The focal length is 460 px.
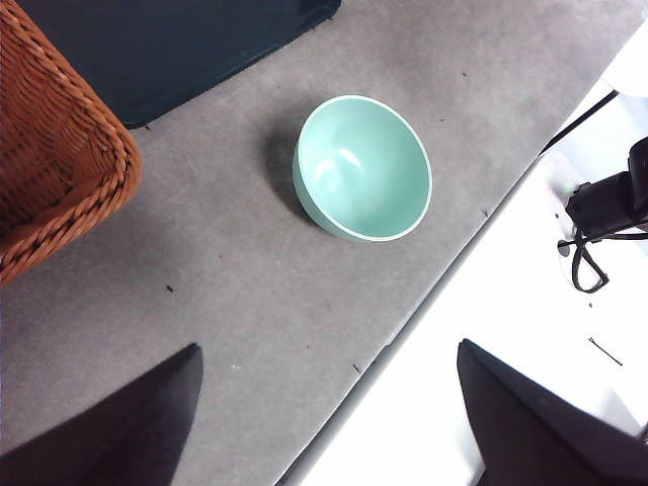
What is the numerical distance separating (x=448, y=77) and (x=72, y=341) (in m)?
0.432

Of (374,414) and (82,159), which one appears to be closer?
(82,159)

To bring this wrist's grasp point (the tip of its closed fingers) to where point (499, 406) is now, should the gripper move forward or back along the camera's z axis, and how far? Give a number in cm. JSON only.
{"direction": "back", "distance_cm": 2.7}

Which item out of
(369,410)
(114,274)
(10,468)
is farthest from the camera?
(369,410)

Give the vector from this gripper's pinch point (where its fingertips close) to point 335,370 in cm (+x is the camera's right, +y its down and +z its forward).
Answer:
(0.2, 7.1, 24.2)

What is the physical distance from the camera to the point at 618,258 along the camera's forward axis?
21.38 inches

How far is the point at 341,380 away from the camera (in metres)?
0.365

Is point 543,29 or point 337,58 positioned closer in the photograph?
point 337,58

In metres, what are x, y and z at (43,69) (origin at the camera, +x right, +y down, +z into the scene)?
(-0.168, -0.102, 0.269)

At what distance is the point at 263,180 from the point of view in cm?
37.8

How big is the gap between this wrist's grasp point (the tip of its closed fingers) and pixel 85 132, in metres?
0.237

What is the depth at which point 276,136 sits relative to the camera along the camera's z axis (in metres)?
0.394

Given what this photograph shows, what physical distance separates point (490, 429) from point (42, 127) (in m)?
0.314

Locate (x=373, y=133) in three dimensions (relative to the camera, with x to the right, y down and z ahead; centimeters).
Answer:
(3.6, -9.6, 40.0)

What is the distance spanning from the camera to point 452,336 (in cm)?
41.6

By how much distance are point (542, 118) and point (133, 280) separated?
486mm

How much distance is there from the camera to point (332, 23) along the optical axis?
0.449 meters

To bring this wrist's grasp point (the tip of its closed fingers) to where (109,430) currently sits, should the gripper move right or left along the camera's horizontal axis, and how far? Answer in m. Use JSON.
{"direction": "left", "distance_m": 0.040}

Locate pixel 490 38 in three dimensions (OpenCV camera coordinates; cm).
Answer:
(18.8, -24.2, 54.7)

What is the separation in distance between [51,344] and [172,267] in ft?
0.286

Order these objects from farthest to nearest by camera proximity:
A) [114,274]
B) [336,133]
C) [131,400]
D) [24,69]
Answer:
[336,133] > [114,274] > [24,69] > [131,400]

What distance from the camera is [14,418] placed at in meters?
0.272

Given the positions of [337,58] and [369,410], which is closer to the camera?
[369,410]

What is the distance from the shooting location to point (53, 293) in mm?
296

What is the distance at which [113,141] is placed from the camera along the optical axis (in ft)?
0.896

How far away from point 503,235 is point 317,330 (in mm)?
230

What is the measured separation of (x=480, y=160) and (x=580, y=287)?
17.6cm
